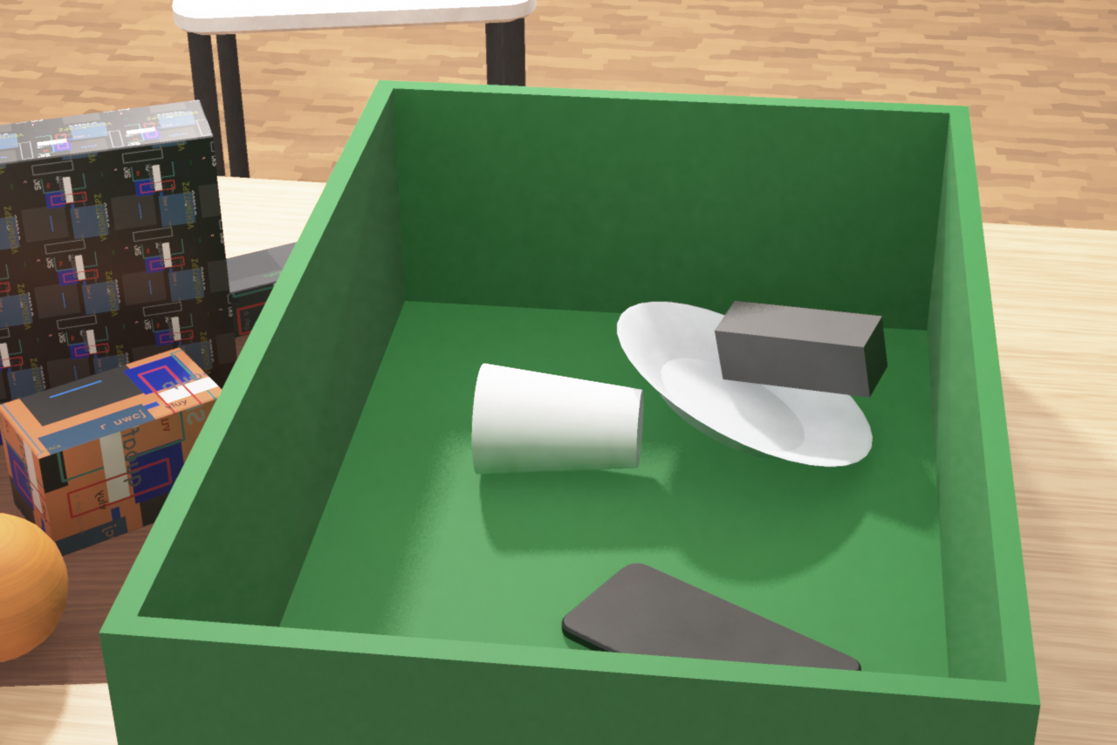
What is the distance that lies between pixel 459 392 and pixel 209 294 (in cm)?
18.0

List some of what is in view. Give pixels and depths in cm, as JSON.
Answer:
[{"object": "box", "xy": [105, 447], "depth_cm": 116.7}, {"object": "cup", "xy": [552, 423], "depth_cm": 120.6}]

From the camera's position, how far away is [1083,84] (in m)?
3.293

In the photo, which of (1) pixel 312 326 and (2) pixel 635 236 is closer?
(1) pixel 312 326

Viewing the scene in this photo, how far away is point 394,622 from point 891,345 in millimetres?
443

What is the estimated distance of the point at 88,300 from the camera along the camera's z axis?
1.252m

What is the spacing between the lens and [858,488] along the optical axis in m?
1.234

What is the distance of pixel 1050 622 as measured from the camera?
112.6 cm

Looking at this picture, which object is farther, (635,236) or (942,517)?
(635,236)

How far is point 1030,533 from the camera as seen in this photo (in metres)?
1.198

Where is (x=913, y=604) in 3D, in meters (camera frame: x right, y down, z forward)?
(0.203, 0.133, 1.135)

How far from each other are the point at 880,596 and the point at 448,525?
0.861 feet

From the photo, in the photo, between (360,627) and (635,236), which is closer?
(360,627)

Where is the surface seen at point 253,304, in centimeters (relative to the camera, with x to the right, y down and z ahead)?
(-21.5, -4.8, 139.4)

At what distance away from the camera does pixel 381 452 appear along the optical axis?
1.272 metres

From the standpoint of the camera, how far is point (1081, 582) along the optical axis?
3.796 ft

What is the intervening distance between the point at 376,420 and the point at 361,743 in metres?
0.453

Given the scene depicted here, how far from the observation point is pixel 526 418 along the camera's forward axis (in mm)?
1206
